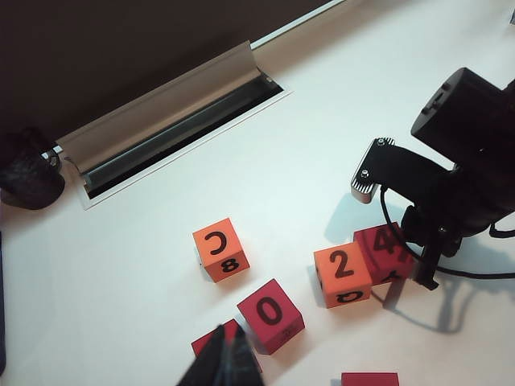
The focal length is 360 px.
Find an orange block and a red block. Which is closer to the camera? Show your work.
Orange block: pixel (220, 251), depth ≈ 43.5 cm
Red block: pixel (270, 314), depth ≈ 38.4 cm
Depths: 38.4 < 43.5
Closer to the camera: red block
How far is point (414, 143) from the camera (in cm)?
54.2
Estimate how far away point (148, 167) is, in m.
0.604
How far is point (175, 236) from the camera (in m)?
0.518
